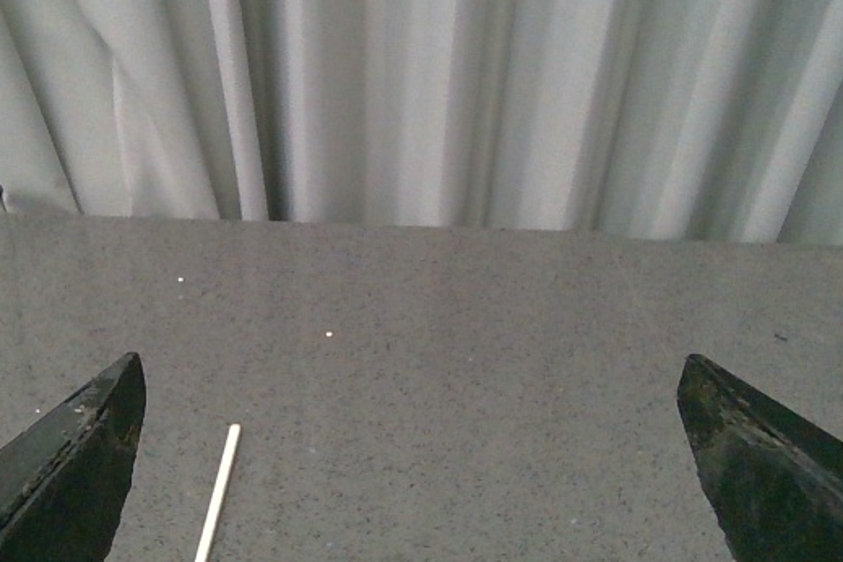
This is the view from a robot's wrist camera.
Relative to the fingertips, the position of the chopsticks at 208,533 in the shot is lower.
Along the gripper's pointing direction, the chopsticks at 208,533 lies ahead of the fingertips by 6.4 in.
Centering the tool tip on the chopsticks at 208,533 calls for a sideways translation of 3.6 in left.
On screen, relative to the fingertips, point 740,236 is higher.
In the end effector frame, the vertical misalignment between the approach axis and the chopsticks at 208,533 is 11.1 in down.
